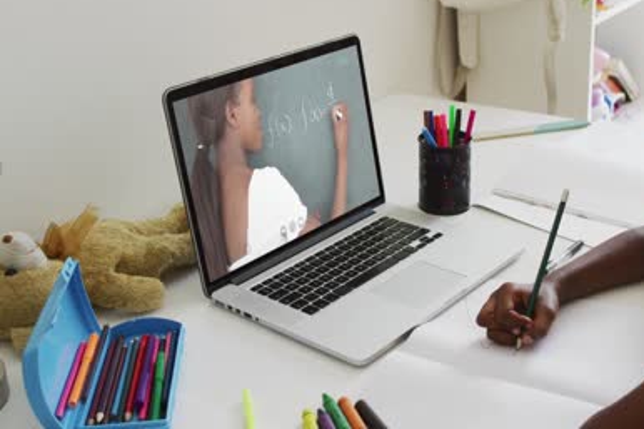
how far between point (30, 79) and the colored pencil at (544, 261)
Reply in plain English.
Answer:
They're about 0.67 m apart.
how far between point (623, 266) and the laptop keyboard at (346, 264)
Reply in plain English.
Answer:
They're about 0.33 m apart.
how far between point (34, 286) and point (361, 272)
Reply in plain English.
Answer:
They're about 0.38 m apart.
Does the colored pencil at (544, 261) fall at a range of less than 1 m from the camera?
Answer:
no
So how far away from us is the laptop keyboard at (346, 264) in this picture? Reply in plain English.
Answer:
1.51 m from the camera.
